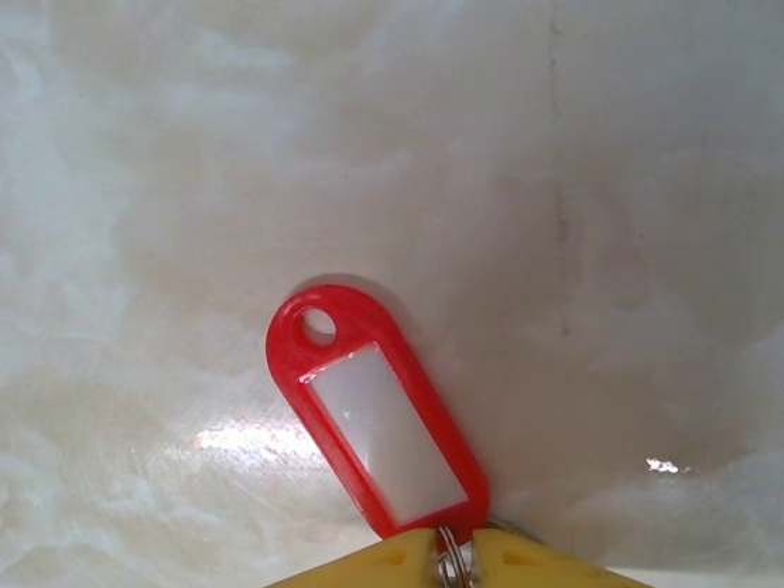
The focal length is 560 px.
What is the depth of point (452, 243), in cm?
7.8
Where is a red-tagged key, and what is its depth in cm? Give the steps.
Pixel: (356, 385)
Endpoints: (296, 294), (462, 544)
Size in pixels = sqrt((462 - 296)**2 + (544 - 294)**2) = 300 px
Real size ~ 5.0 cm
Distance from the camera = focal length * real size / size in pixels = 560 * 5.0 / 300 = 9.3 cm
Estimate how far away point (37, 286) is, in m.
0.09
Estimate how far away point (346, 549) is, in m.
0.10
